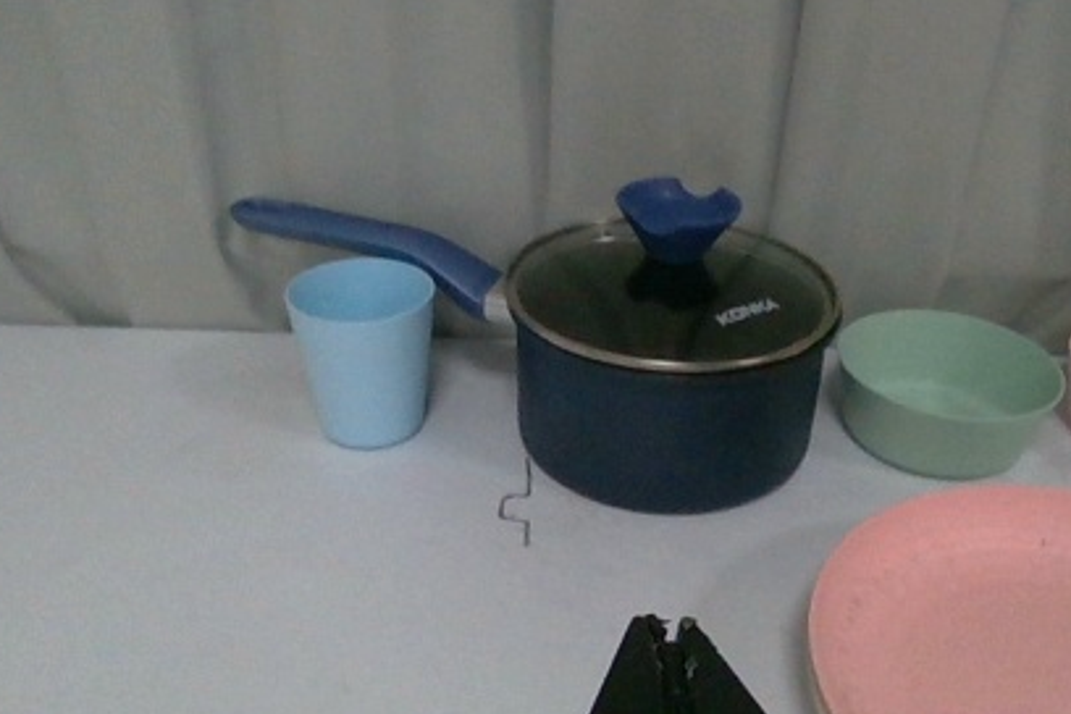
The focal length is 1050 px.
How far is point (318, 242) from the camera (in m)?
0.592
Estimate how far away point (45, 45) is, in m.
0.552
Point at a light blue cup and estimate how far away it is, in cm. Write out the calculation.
Position in the image: (366, 292)
Opposite edges: (360, 258), (360, 447)
Apparent size = 447 − 258 = 189 px
Real size ≈ 10.5 cm
Distance = focal length × real size / apparent size = 1050 × 10.5 / 189 = 58.3 cm
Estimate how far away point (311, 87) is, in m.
0.557
